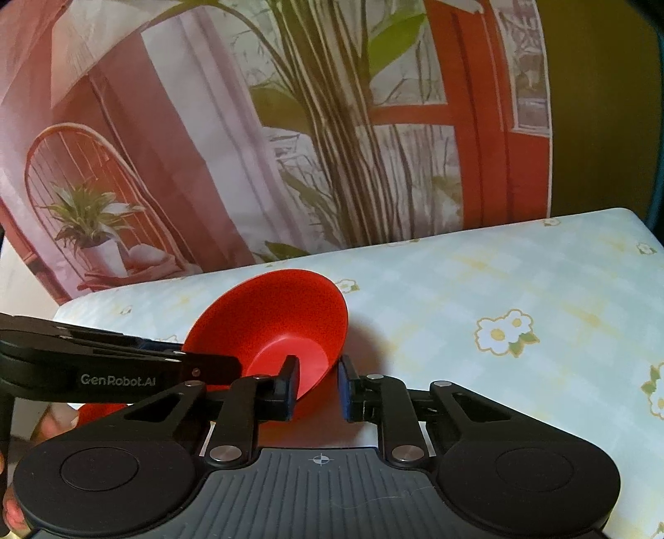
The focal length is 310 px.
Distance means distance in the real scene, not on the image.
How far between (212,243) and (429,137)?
13.16 inches

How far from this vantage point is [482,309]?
0.686 ft

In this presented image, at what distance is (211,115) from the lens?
11.60 inches

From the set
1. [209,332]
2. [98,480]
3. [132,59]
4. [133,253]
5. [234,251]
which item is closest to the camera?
[98,480]

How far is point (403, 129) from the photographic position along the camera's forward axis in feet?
0.869

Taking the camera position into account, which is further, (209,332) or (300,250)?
(300,250)

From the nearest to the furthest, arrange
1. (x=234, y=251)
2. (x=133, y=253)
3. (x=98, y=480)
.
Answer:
(x=98, y=480), (x=234, y=251), (x=133, y=253)

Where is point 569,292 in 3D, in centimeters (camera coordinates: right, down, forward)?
(19.6, 0.2, 18.5)

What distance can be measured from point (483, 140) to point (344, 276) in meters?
0.196

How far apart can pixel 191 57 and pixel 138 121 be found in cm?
11.9

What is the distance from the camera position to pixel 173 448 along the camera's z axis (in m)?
0.054

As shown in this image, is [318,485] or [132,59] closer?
[318,485]

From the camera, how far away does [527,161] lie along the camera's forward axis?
0.809ft

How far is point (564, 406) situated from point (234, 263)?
447 mm

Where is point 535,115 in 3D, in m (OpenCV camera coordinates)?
(0.212, -0.170, 0.212)

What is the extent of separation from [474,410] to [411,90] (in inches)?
10.80

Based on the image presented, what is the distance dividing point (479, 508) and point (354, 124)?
31.1 cm

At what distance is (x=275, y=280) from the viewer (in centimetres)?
20.3

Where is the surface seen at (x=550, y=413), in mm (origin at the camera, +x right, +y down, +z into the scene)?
(135, 73, 133)

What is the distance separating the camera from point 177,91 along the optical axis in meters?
0.274

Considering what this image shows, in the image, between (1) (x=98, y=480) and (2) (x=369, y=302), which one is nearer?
(1) (x=98, y=480)

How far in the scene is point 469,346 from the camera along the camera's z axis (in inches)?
7.51

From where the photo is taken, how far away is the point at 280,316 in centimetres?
20.8
